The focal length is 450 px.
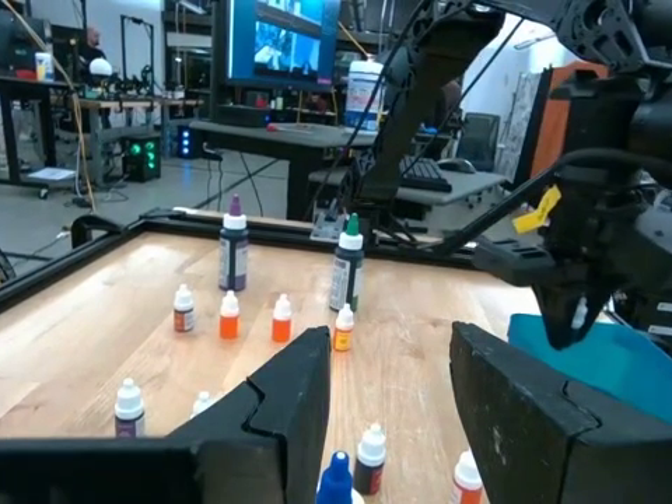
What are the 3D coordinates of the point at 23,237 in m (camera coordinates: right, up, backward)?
(-1.798, 0.084, -2.617)

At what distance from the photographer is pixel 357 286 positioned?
56.4 cm

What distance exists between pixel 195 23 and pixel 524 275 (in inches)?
177.81

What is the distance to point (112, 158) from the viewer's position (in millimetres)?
3781

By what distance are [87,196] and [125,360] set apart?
3.522 meters

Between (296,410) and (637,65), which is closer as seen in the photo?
(296,410)

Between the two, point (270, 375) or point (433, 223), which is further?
point (433, 223)

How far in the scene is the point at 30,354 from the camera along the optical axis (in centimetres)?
40.8

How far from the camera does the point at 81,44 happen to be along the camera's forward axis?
351.4 cm

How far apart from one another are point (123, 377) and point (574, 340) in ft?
1.258

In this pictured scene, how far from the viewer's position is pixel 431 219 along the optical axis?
1.076 metres

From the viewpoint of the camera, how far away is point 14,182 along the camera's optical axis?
11.148ft

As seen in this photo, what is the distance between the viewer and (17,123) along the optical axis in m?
3.718

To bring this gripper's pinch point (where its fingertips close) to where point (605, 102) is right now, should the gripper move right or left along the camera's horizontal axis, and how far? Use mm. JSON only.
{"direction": "right", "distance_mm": 163}

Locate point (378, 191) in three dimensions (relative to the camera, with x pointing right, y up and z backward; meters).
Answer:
(0.067, 0.095, -0.712)

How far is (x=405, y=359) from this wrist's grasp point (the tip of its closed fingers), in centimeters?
38.0

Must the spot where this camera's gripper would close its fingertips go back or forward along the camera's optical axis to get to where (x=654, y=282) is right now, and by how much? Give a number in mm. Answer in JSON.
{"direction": "forward", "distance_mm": 183}

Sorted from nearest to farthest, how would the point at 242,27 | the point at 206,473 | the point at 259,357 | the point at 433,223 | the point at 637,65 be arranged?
1. the point at 206,473
2. the point at 637,65
3. the point at 259,357
4. the point at 433,223
5. the point at 242,27

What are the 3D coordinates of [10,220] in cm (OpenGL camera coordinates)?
(-205.9, 19.9, -288.2)

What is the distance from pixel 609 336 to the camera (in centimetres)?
43.7

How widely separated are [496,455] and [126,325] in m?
0.471

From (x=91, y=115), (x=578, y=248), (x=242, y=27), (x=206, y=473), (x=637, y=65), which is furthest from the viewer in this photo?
(x=91, y=115)

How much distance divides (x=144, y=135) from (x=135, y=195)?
70.6cm

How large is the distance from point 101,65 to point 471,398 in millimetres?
4203

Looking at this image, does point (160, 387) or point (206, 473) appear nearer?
point (206, 473)

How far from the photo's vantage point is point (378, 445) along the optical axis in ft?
0.970

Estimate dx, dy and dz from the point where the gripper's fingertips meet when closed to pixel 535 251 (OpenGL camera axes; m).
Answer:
(0.134, 0.021, -0.221)
